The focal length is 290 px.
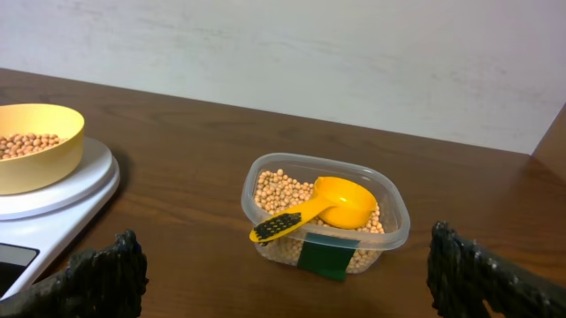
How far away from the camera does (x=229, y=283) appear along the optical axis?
0.263 metres

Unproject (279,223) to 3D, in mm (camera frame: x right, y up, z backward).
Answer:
(-1, -53, -227)

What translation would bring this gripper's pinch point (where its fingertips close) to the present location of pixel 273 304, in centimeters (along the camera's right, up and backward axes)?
(-0.6, -9.5, -15.8)

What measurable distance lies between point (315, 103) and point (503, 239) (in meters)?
0.394

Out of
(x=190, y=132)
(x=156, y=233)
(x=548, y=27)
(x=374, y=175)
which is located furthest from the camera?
(x=548, y=27)

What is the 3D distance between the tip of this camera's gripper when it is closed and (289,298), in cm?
19.0

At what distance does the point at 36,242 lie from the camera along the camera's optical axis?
24.6 cm

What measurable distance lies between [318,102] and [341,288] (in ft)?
1.365

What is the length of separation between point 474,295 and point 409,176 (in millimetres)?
452

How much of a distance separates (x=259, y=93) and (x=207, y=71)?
0.114 meters

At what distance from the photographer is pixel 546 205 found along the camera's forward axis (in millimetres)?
468

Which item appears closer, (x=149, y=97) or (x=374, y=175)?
(x=374, y=175)

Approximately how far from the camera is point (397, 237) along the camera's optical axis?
9.64 inches

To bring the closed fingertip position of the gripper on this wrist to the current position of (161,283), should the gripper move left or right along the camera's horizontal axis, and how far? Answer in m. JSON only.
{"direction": "left", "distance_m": 0.106}

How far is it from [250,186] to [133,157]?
22.6 centimetres

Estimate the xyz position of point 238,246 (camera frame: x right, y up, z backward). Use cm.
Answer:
(-4.4, -9.4, -30.0)

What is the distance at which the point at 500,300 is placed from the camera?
6.2 centimetres

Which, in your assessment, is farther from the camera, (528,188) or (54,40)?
(54,40)

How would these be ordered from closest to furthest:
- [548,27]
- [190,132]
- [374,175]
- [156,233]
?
[156,233] → [374,175] → [190,132] → [548,27]

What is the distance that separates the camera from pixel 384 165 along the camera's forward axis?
1.663ft

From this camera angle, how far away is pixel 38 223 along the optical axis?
261 millimetres

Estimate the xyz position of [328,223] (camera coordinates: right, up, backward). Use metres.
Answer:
(0.047, -0.065, -0.279)

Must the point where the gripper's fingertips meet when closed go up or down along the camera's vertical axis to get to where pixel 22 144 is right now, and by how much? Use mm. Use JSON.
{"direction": "up", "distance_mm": 49}

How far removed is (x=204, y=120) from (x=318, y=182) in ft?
1.005

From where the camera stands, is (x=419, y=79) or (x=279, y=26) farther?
(x=419, y=79)

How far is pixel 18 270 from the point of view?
0.224 meters

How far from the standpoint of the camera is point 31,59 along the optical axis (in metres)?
0.583
